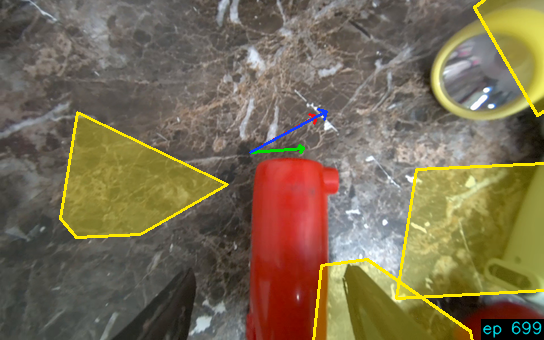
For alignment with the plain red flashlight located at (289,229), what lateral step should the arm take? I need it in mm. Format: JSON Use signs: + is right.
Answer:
{"right_mm": 8}
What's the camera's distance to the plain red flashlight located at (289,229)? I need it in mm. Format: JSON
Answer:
{"value_mm": 77}
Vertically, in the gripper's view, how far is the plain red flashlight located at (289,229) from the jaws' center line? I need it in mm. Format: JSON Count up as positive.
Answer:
{"up_mm": 33}
